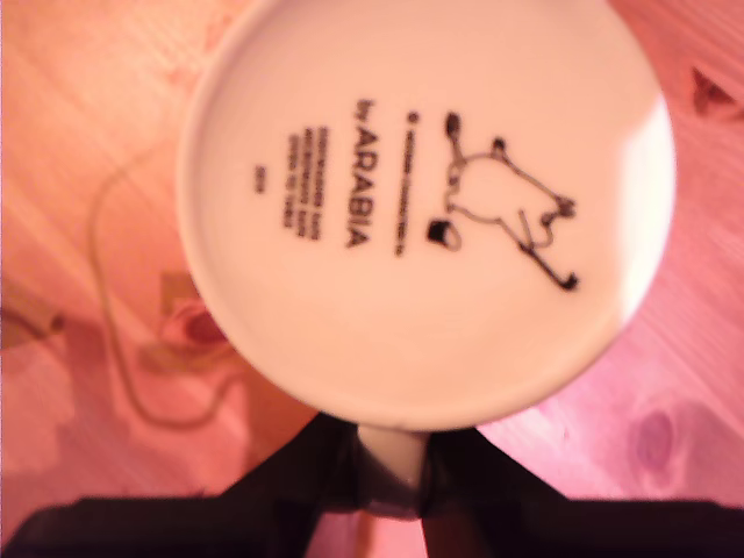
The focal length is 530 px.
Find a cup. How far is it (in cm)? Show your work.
Location: (427, 185)
Edges: (184, 244), (664, 244)
Span in the image = 664 - 184 = 480 px
Real span ~ 6.7 cm
Depth = focal length * real span / span in the image = 530 * 6.7 / 480 = 7.4 cm
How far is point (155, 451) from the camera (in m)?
0.243
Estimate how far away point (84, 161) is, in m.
0.244
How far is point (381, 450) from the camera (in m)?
0.097
